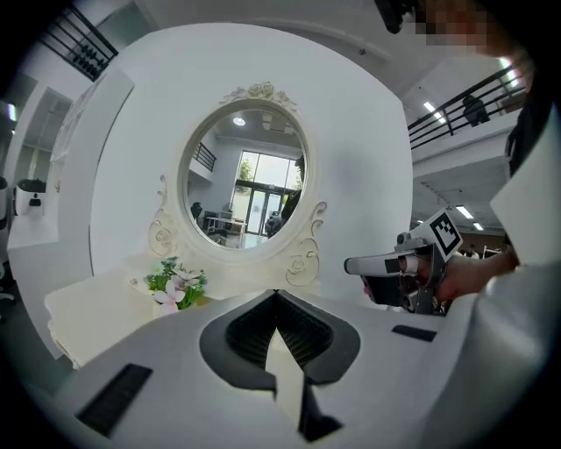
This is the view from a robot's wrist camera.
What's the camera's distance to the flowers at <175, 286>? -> The camera's distance to the flowers at <175, 286> comes out to 0.221 m.
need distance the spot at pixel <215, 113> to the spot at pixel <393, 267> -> The direct distance between the spot at pixel <215, 113> and the spot at pixel <393, 267> works out to 0.686 m.
